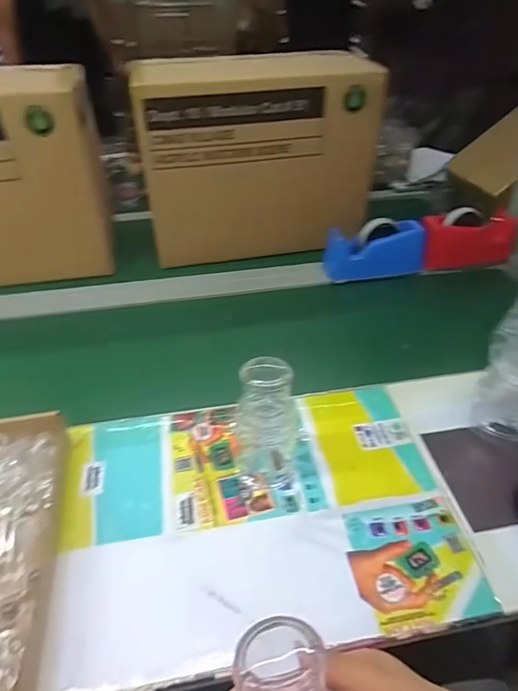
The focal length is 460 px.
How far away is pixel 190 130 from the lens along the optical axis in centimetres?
83.4

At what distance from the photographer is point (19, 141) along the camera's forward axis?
792 mm

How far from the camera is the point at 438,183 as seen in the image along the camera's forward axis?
1.260 m

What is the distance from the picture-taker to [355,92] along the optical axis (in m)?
0.854

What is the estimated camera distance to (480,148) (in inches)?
42.13

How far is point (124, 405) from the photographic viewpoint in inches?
39.64

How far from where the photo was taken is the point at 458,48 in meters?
1.626

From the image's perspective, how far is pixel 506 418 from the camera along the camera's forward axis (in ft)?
2.085

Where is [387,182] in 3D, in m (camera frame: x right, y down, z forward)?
(0.362, -0.459, 1.298)

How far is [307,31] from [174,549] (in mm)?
2185

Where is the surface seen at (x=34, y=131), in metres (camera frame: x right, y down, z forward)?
(-0.384, -0.366, 0.788)

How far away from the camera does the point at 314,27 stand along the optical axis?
1.972m

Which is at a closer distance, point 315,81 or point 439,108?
point 315,81

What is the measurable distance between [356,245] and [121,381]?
573 mm

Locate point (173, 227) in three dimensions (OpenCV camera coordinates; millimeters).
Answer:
(-175, -241, 940)

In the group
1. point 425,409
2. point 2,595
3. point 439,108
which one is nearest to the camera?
point 2,595

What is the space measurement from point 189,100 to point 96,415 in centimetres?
64.9

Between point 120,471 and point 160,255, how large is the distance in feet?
1.701

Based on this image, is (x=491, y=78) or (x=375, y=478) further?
(x=491, y=78)

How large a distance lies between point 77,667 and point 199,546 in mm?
158

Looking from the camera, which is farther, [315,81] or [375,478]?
[315,81]

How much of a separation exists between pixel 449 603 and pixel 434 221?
2.261 ft

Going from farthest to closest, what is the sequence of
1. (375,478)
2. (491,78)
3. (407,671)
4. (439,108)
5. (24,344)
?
(439,108)
(491,78)
(24,344)
(375,478)
(407,671)
